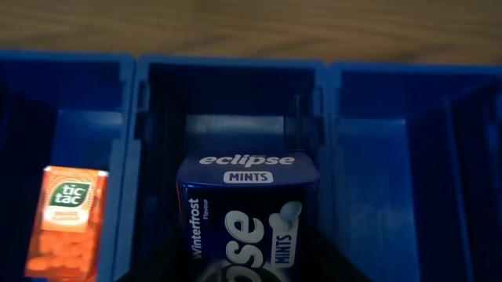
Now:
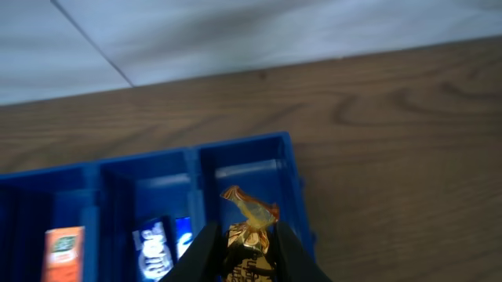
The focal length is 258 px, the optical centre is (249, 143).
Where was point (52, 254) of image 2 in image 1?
[50, 208]
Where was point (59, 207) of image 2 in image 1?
[63, 133]
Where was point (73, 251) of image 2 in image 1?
[84, 209]
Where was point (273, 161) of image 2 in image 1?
[397, 122]
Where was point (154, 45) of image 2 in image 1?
out of view
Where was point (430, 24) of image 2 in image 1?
out of view
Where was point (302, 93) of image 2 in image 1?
[444, 30]
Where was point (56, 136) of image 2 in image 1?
[68, 27]
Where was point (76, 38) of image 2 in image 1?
out of view
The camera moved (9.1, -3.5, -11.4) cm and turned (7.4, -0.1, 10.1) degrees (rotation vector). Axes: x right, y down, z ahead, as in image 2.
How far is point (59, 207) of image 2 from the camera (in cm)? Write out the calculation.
Match in image 1: (63, 133)
Lens distortion: small
Without the rotation = (63, 133) rotated by (-7.4, 0.1, -10.1) degrees = (66, 199)
Parallax in y = 199 - 207 = -8 px, too small to triangulate
Estimated depth ~ 31.2 cm
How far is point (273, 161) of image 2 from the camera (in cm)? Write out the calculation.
Match in image 1: (397, 122)
Lens distortion: small
Without the rotation = (397, 122) rotated by (-7.4, 0.1, -10.1) degrees = (393, 130)
Parallax in x = 393 - 273 = 120 px
Pixels from centre = 393 - 249 = 144 px
Depth = (focal length * move right - pixels from centre * move ahead) / parallax = (258 * 9.1 - 144 * (-11.4)) / 120 = (2347.8 - (-1641.6)) / 120 = 3989.4 / 120 = 33.2 cm
